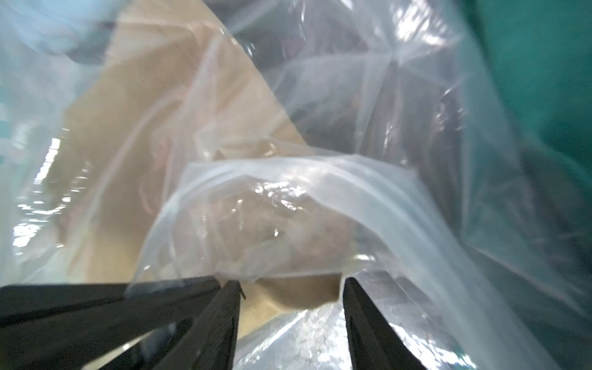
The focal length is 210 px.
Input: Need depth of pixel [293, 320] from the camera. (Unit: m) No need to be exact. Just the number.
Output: 0.14
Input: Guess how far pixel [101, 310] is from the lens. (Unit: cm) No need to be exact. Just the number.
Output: 7
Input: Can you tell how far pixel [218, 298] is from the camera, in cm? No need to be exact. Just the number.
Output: 8
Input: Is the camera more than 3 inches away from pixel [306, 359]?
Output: yes
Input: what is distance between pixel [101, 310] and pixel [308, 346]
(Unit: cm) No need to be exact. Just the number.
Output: 12
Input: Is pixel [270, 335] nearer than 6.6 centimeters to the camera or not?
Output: no
